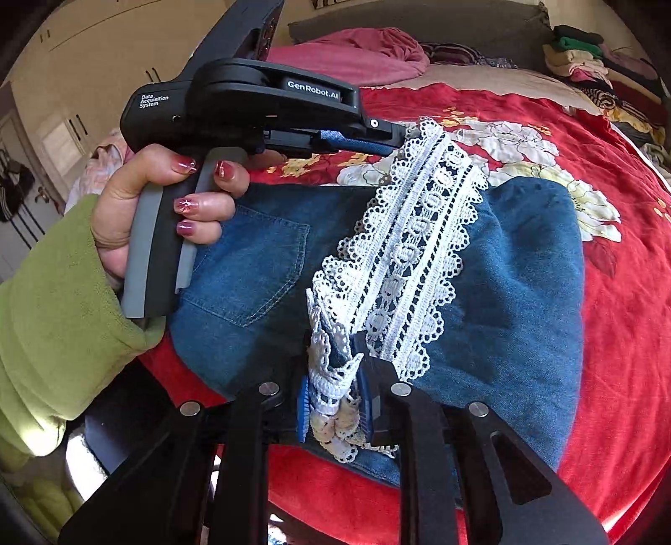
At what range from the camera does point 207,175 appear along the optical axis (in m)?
0.123

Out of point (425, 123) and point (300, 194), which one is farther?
point (300, 194)

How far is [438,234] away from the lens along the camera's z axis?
0.458ft

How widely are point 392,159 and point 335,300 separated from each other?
0.223m

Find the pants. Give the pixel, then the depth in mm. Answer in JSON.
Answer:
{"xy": [495, 268], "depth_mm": 129}

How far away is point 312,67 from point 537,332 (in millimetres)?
812

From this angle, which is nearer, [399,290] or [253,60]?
[253,60]

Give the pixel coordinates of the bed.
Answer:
[620, 293]

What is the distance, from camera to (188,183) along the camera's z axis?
11.7 cm

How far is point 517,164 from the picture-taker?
216mm

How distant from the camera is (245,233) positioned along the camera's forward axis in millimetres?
220

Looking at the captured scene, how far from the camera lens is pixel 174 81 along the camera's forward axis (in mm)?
79

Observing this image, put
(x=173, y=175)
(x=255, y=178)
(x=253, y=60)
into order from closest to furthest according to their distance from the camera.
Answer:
(x=253, y=60) → (x=173, y=175) → (x=255, y=178)

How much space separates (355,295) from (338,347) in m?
0.033

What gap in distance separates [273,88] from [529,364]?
0.584ft

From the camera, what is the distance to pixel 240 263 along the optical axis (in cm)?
20.3

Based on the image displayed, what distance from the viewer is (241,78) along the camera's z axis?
0.077 m

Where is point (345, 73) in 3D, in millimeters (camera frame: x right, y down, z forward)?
(40, -629, 618)

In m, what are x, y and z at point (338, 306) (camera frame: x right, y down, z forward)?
(0.003, 0.014, 0.117)
